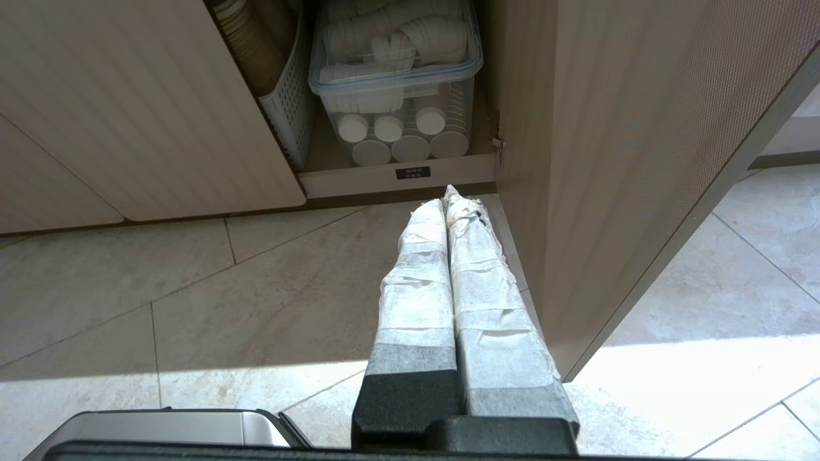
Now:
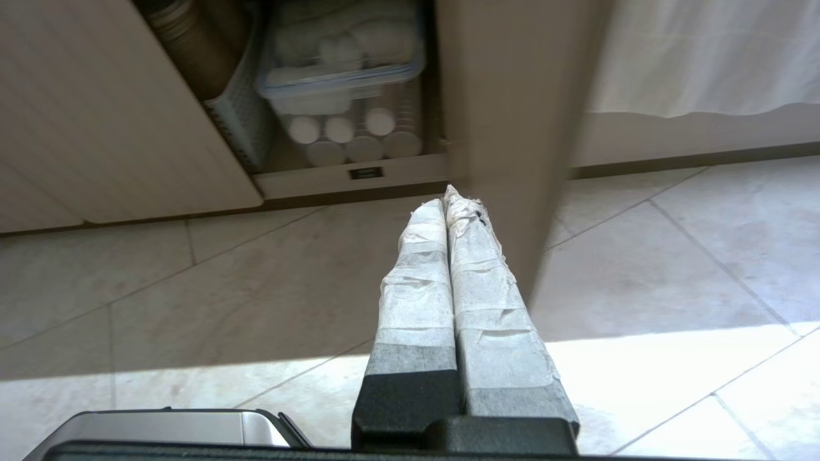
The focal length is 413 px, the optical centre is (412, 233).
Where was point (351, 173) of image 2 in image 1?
[398, 172]
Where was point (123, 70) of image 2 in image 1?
[184, 65]
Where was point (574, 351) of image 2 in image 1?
[632, 355]
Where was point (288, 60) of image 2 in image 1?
[338, 57]
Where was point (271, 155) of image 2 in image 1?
[310, 153]
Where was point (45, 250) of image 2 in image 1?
[84, 248]
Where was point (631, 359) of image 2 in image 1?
[692, 365]
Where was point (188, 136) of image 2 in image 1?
[240, 133]
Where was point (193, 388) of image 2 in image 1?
[241, 390]
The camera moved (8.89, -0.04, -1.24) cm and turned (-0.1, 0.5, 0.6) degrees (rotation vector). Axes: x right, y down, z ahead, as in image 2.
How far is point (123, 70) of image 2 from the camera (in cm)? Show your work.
In image 1: (184, 65)
Lens distortion: small
With the camera's turn undone = (184, 65) rotated by (0.1, -0.5, -0.6) degrees = (177, 66)
Disparity in x = 177 − 123 = 54 px
Pixels from centre = 177 − 412 = -235 px
Depth = (focal length × move right − pixels from centre × move ahead) / disparity = (413 × 8.89 − (-235) × (-1.24)) / 54 = (3671.57 − 291.4) / 54 = 3380.17 / 54 = 62.6 cm
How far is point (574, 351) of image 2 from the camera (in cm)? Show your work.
In image 1: (632, 355)
Lens distortion: small
With the camera's turn undone = (632, 355) rotated by (0.1, -0.5, -0.6) degrees = (629, 351)
Disparity in x = 629 − 574 = 55 px
Pixels from centre = 629 − 412 = 217 px
Depth = (focal length × move right − pixels from centre × move ahead) / disparity = (413 × 8.89 − 217 × (-1.24)) / 55 = (3671.57 − (-269.08)) / 55 = 3940.65 / 55 = 71.6 cm
